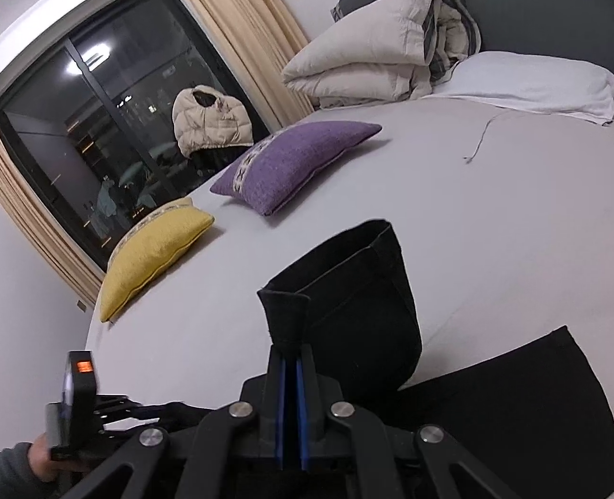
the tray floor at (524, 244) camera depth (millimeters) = Tray floor not visible.
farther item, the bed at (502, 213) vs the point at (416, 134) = point at (416, 134)
